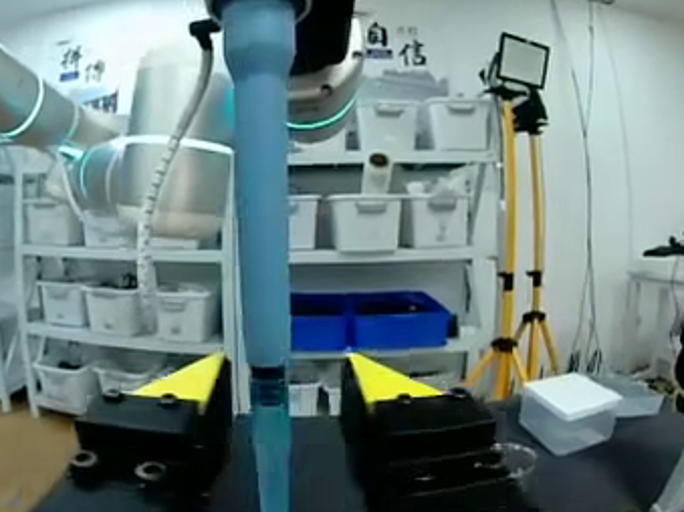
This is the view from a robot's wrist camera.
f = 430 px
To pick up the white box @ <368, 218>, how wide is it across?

27.1 centimeters

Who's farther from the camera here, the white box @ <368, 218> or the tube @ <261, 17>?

The white box

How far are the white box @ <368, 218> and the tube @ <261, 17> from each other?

163.5 centimeters

